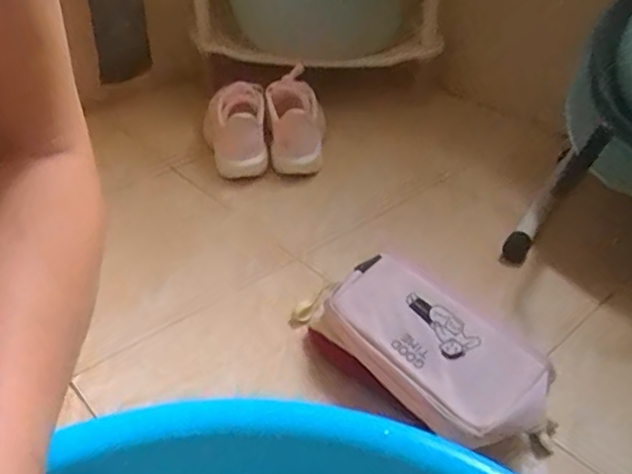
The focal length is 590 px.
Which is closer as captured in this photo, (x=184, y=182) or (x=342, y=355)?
(x=342, y=355)

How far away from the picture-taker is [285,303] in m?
0.676

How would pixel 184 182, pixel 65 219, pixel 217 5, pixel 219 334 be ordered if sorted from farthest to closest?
pixel 217 5
pixel 184 182
pixel 219 334
pixel 65 219

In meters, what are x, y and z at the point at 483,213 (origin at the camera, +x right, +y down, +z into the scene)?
(0.261, -0.036, 0.917)

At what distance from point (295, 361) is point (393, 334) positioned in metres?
0.114

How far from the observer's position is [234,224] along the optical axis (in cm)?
81.3

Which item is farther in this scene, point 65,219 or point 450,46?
point 450,46

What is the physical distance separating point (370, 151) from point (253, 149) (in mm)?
358

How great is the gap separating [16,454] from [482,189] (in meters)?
0.775

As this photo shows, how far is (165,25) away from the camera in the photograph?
1.103 m

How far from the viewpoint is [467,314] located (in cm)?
55.6

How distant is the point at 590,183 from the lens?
29.78 inches

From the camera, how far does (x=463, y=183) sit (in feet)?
3.125

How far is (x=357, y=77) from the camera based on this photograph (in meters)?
1.181

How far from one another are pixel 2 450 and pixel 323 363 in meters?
0.370

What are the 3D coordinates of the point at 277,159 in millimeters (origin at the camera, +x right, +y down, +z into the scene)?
(-59, -121, 911)

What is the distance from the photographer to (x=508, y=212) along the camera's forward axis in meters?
0.876

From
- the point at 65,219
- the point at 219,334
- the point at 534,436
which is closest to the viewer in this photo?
the point at 65,219

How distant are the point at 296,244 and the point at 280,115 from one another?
0.752 ft

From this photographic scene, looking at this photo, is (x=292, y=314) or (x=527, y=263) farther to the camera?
(x=527, y=263)

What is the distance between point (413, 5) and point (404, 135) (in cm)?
23.8

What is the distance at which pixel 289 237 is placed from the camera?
2.620ft

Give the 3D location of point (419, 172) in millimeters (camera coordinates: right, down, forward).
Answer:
(186, -116, 1061)
